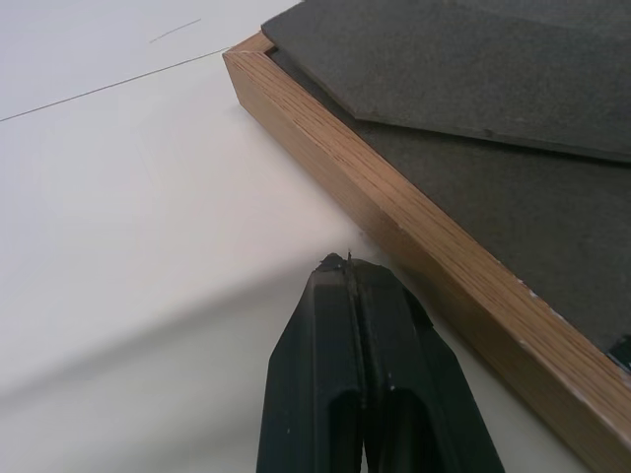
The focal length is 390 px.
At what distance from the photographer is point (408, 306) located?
2.74 inches

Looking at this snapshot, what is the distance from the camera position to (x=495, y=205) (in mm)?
91

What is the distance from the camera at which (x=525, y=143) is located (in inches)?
3.79

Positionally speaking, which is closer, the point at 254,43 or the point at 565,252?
the point at 565,252

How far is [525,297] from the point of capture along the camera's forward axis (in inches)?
3.00

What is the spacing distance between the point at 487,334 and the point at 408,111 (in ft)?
0.187

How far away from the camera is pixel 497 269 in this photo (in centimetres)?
7.9

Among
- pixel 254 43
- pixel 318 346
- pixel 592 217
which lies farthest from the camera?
pixel 254 43

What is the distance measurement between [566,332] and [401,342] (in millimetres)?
35

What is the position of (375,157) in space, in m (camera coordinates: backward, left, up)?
(-0.094, -0.014, 0.020)

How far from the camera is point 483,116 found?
0.099 metres

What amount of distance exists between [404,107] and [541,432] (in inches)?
3.31

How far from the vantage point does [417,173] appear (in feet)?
0.316

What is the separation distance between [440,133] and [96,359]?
0.113m

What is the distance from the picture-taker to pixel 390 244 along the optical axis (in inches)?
3.70

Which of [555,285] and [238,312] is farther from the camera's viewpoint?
[238,312]

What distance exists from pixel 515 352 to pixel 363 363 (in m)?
0.034

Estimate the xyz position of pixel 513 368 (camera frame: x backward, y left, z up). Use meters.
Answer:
(-0.079, -0.040, -0.027)

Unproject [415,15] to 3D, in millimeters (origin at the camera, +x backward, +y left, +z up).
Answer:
(-115, -30, 67)

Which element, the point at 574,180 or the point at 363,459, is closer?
the point at 363,459

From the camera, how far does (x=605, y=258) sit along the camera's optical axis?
0.264 ft

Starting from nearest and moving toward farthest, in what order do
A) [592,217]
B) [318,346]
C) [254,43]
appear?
[318,346]
[592,217]
[254,43]

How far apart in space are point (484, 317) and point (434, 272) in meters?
0.014
